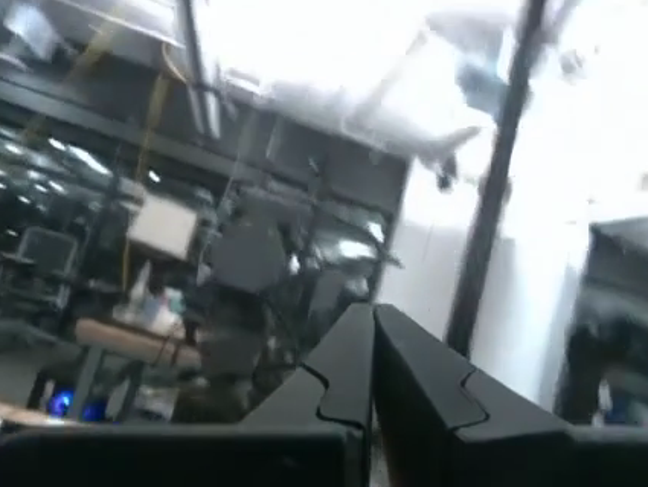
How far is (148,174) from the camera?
15.855 feet

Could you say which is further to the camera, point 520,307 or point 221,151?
point 221,151

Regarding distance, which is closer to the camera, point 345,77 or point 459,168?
point 345,77

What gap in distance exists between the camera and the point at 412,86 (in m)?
4.046

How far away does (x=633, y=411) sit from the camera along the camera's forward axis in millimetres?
4564

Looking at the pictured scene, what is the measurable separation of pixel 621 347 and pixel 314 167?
136.78 inches

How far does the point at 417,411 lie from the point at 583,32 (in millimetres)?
3259

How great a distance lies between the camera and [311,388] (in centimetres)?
6.7

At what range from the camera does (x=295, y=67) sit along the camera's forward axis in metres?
4.265

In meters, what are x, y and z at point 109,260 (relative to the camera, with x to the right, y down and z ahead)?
(-2.003, 0.155, 4.645)

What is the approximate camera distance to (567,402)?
459.1 centimetres

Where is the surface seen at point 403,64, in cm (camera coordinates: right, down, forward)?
(60.9, -136.8, 375.0)

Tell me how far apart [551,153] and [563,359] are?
6.655 ft

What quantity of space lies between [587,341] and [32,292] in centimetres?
518.8

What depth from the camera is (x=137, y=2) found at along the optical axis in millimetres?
4200

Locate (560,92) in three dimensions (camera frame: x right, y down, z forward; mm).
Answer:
(1580, -1009, 3234)

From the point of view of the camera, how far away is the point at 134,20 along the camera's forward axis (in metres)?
4.422

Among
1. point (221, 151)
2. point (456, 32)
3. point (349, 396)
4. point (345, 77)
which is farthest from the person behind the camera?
point (221, 151)

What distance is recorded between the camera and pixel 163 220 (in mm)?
2183

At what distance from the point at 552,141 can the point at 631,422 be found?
2826 mm

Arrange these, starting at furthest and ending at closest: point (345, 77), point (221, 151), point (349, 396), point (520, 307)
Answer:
point (221, 151)
point (520, 307)
point (345, 77)
point (349, 396)

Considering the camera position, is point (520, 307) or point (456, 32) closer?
point (456, 32)

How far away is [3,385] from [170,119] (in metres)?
2.743
